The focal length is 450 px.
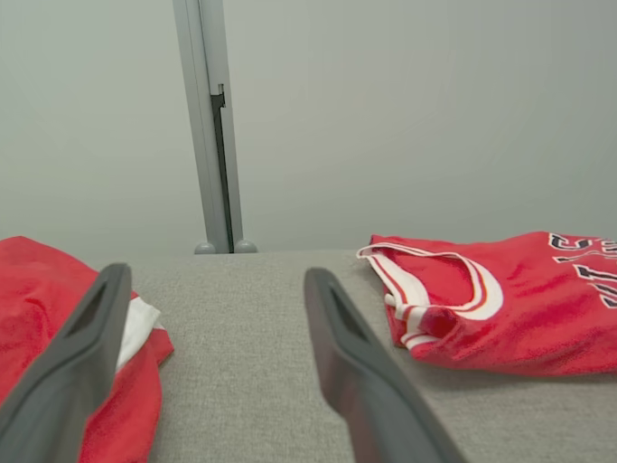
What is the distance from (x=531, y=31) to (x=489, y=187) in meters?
0.21

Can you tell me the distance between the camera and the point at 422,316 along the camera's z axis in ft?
0.87

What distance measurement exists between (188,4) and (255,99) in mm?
156

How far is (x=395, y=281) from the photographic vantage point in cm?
34.6

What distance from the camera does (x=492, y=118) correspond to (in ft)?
2.23

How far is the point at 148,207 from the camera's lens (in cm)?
71.1

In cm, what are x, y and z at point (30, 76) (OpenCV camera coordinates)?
(-42.2, -24.1, 61.5)

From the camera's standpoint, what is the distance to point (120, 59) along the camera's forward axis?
615mm

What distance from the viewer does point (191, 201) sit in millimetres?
711

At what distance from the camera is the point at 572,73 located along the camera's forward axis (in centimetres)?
65.7

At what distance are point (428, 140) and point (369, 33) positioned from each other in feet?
0.56

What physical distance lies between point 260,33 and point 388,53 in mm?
176

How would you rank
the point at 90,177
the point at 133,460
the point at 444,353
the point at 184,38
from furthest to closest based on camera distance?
the point at 90,177 > the point at 184,38 > the point at 444,353 > the point at 133,460

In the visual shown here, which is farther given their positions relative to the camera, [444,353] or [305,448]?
[444,353]

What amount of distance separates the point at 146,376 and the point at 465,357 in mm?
176

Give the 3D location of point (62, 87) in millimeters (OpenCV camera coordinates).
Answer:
(-373, -224, 625)

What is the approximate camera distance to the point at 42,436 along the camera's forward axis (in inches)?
2.22

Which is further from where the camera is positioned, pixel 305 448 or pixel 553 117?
pixel 553 117

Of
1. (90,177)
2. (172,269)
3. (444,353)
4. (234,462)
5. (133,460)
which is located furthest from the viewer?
(90,177)

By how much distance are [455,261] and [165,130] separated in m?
0.48

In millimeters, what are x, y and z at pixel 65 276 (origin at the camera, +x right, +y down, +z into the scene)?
(-145, 26, 242)

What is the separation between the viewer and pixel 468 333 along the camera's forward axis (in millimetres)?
254

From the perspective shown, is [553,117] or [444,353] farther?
[553,117]
